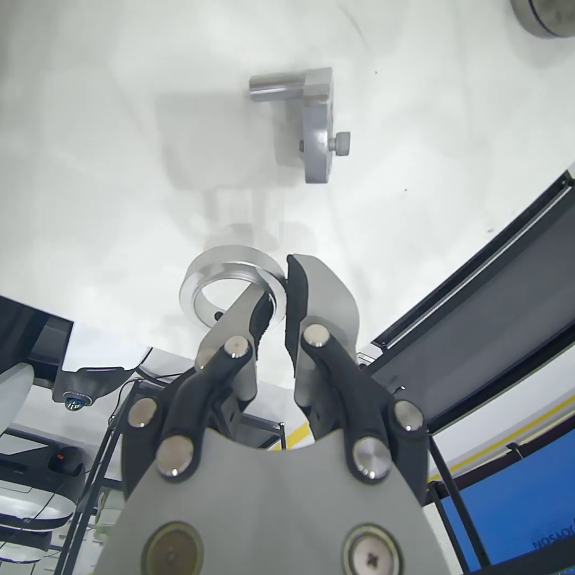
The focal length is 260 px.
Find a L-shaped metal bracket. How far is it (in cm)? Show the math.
Location: (314, 127)
Edges: (288, 72), (319, 183)
Span in the image = √((319 − 288)² + (183 − 72)²) = 115 px
Physical span ≈ 4.5 cm
Distance from the camera = focal length × physical span ÷ span in the image = 260 × 4.5 ÷ 115 = 10.2 cm
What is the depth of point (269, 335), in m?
0.206
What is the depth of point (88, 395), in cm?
58.6
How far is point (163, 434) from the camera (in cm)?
6.2
